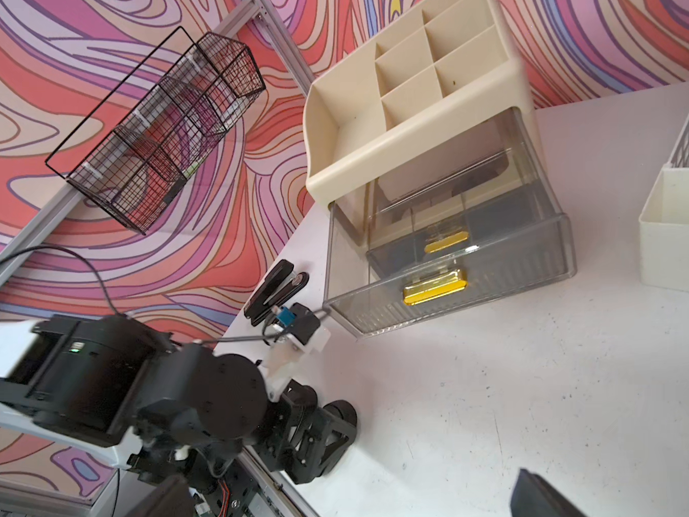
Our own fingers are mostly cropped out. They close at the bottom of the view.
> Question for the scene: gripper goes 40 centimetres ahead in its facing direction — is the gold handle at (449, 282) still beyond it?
no
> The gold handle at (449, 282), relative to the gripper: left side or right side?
right
